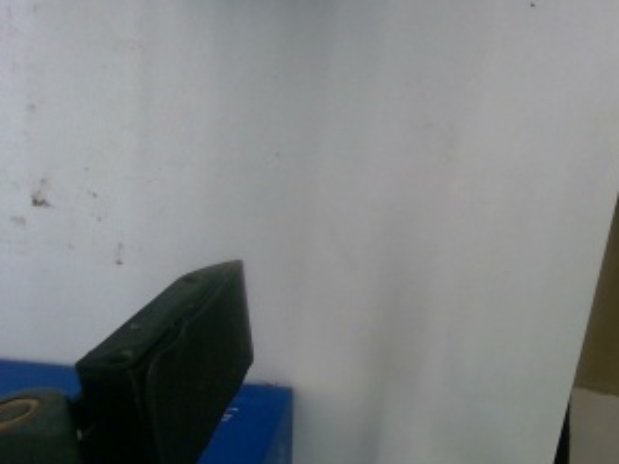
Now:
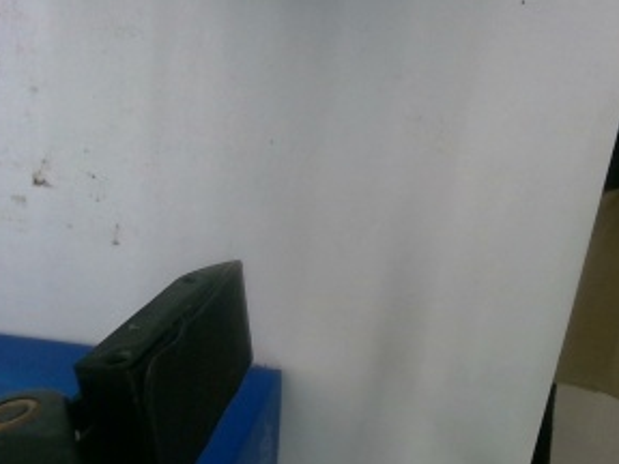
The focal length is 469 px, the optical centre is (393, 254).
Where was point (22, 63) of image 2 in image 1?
[19, 81]
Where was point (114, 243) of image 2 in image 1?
[118, 263]
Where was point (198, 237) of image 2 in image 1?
[205, 254]
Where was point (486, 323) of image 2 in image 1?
[502, 333]
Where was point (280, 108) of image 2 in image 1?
[286, 120]
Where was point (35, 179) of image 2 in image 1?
[34, 199]
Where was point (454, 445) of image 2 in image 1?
[472, 459]
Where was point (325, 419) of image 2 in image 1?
[339, 437]
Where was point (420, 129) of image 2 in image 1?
[430, 138]
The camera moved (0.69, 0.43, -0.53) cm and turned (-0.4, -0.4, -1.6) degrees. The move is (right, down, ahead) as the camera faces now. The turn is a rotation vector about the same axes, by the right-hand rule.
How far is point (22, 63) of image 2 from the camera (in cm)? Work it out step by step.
Same point in image 1: (19, 81)
Lens distortion: small
Without the rotation = (19, 81) rotated by (0.4, 0.4, 1.6) degrees = (28, 68)
Parallax in x = 28 − 22 = 6 px, too small to triangulate
Depth by eye ≈ 20.2 cm
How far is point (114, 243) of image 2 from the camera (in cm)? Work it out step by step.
Same point in image 1: (118, 263)
Lens distortion: small
Without the rotation = (118, 263) rotated by (0.4, 0.4, 1.6) degrees = (122, 252)
Parallax in y = 252 − 243 = 9 px, too small to triangulate
Depth by eye ≈ 21.9 cm
